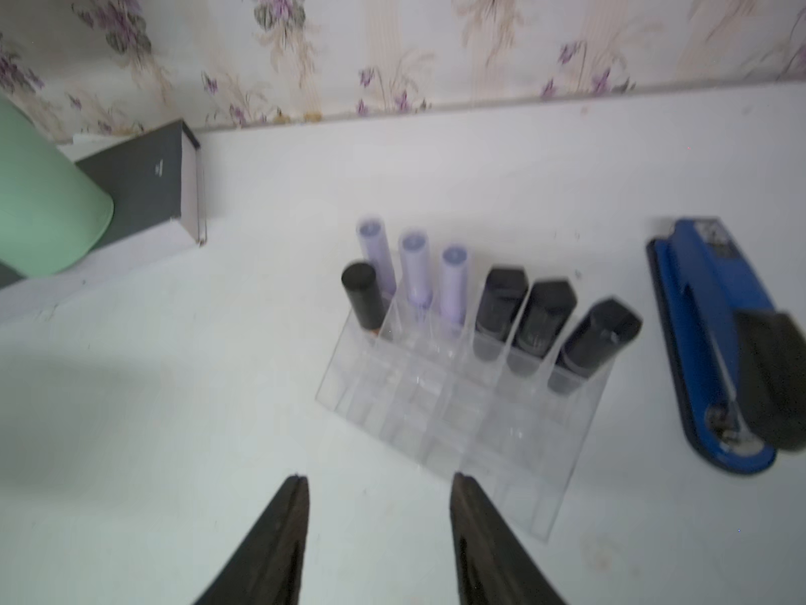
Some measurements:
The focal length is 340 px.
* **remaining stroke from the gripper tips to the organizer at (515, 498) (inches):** 2.9
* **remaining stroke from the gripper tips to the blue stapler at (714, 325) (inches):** 4.5
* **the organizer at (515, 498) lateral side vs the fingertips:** right
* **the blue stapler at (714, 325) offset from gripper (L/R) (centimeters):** right 20.1
